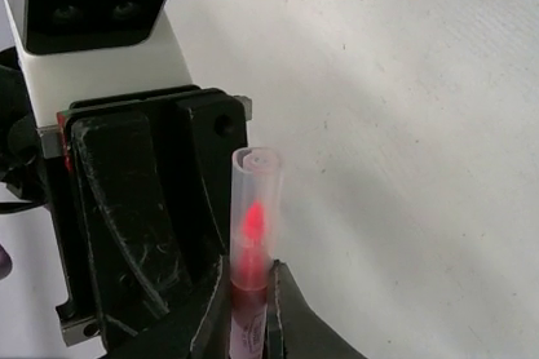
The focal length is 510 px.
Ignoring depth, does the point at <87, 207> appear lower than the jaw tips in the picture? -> no
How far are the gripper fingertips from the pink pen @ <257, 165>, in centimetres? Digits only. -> 3.8
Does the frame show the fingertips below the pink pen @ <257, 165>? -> yes
